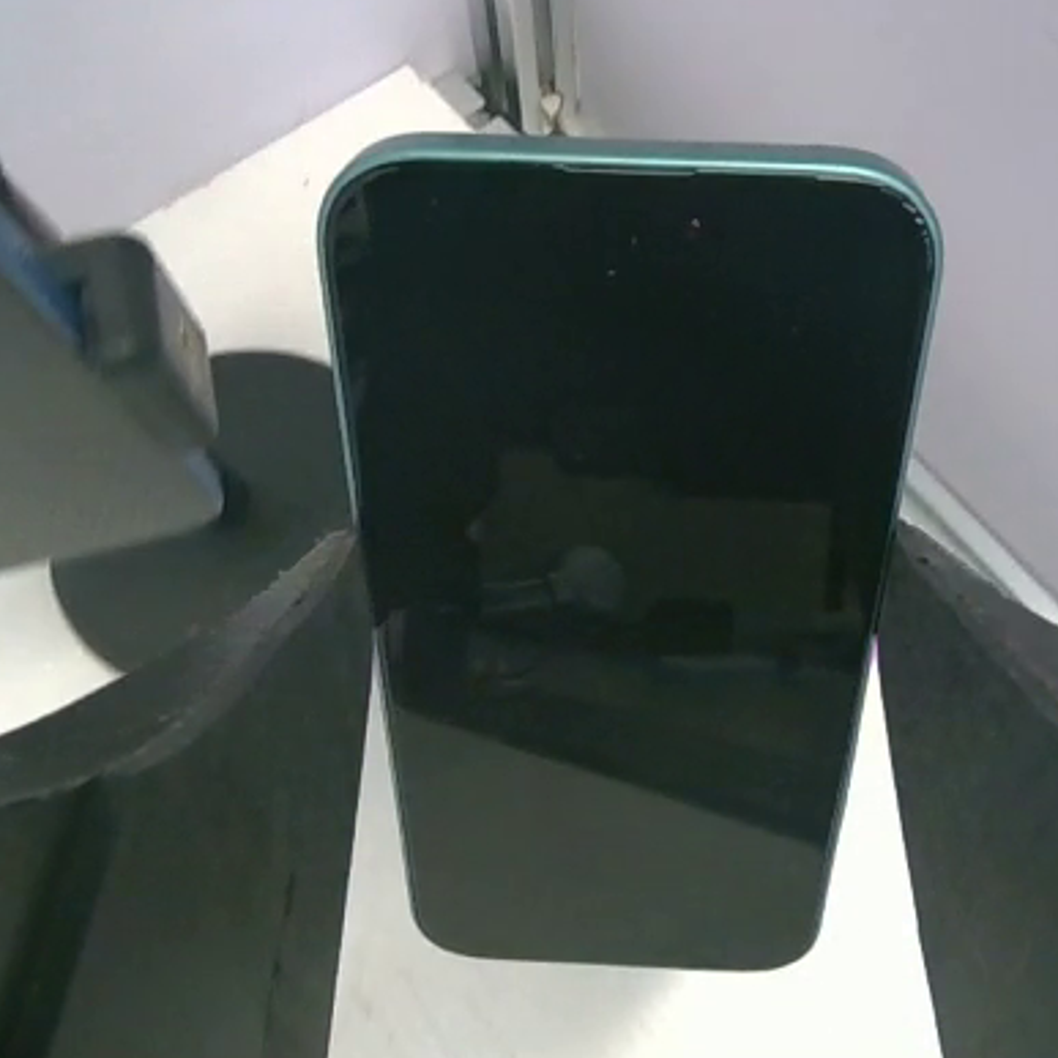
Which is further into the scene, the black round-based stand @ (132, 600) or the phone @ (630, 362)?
black round-based stand

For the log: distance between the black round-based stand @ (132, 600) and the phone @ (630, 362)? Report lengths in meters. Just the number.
0.244

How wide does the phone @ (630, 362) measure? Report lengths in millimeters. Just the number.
68

